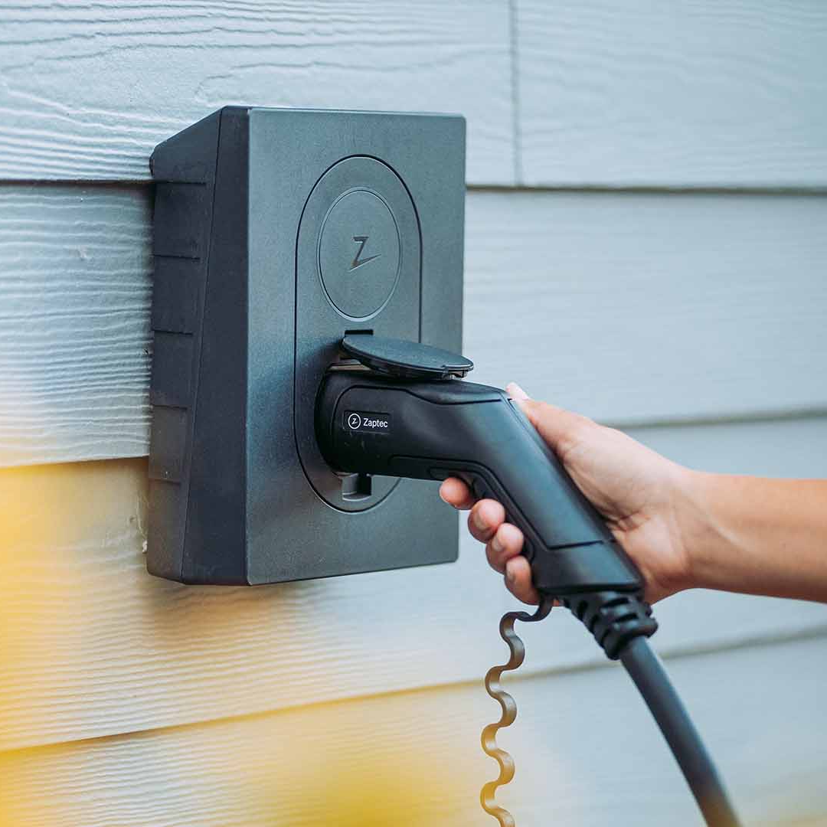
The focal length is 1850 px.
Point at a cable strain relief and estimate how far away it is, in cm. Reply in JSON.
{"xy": [612, 617], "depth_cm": 108.9}
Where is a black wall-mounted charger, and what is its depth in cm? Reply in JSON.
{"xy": [280, 328], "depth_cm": 115.7}
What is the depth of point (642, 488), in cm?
122.8
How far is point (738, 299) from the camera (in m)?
1.469
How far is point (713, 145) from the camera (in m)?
1.433
